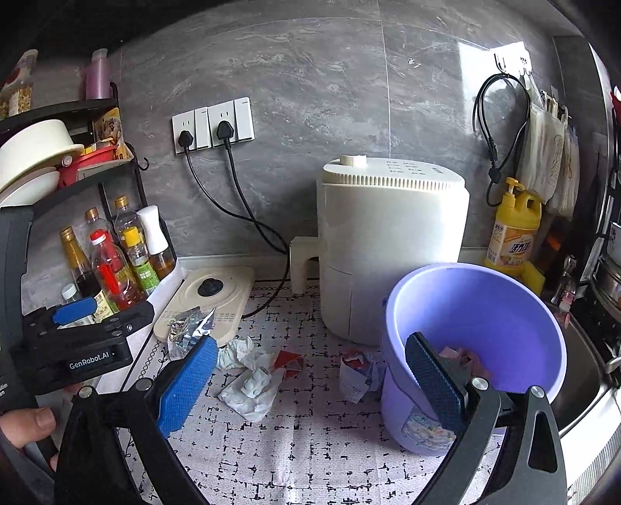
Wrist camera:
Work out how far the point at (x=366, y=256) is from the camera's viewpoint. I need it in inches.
10.5
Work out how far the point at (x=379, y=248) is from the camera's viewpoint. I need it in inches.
10.1
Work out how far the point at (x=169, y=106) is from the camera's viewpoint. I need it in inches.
13.9
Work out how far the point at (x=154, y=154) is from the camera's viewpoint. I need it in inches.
16.0
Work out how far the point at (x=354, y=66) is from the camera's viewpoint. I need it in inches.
12.5
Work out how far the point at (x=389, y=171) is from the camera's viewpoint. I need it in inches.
10.0
